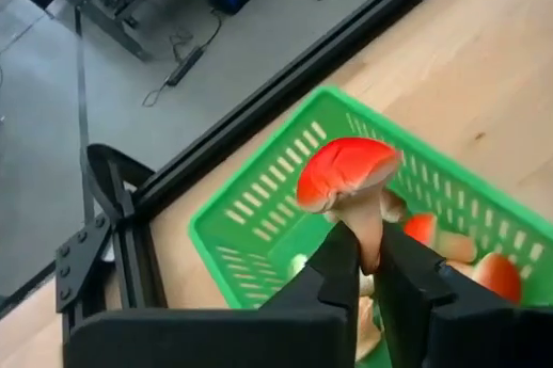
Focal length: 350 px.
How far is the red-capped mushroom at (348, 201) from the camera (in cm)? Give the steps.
Actual size: about 2.4 cm
Opposite edges: (296, 191), (379, 208)
Size in the image = sqrt((379 - 296)^2 + (208 - 191)^2) = 85 px
Depth = focal length * actual size / size in the image = 350 * 2.4 / 85 = 9.9 cm
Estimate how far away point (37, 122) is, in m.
2.56
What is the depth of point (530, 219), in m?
0.12
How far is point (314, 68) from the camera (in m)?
0.27
